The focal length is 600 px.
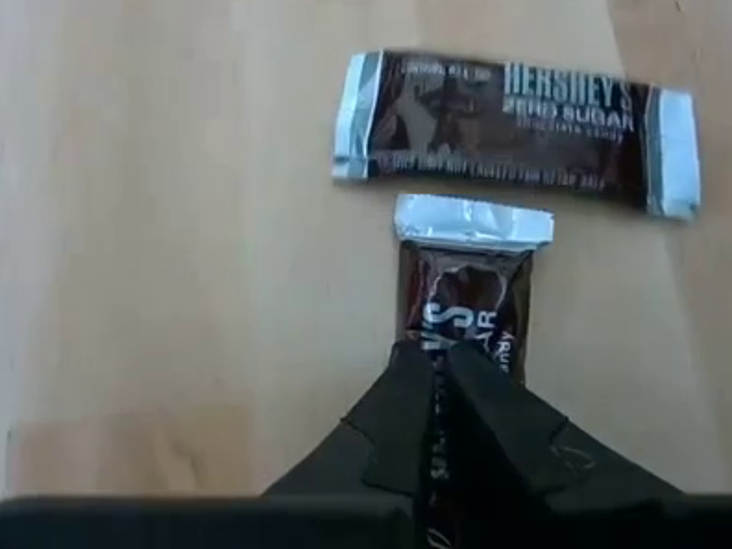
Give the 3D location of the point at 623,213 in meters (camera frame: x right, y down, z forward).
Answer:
(0.049, -0.012, 0.112)

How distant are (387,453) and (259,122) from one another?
0.07 metres

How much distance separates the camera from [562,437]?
70mm

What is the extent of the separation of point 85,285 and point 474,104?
3.05 inches

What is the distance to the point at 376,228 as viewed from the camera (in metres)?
0.11

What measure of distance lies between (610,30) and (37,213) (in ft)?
0.38

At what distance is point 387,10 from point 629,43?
50 mm

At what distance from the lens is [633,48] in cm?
12.0

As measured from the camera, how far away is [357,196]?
0.365ft

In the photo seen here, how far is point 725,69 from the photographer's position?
120mm

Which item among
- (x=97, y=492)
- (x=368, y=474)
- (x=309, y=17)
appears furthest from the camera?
(x=309, y=17)

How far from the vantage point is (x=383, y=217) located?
0.11m

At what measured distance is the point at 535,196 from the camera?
0.11 m

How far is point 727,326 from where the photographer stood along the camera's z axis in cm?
10.8

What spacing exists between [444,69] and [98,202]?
6.8cm

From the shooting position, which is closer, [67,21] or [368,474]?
[368,474]

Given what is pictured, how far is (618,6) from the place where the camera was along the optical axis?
0.12 meters

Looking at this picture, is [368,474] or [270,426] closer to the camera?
[368,474]

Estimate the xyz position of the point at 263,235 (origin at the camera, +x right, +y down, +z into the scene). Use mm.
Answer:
(-18, -7, 109)

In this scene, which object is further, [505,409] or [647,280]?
[647,280]

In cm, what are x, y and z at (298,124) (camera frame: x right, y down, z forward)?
(-1.3, -2.8, 11.4)

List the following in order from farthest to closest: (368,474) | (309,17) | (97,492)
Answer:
(309,17), (97,492), (368,474)

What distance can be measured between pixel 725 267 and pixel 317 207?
0.255 ft
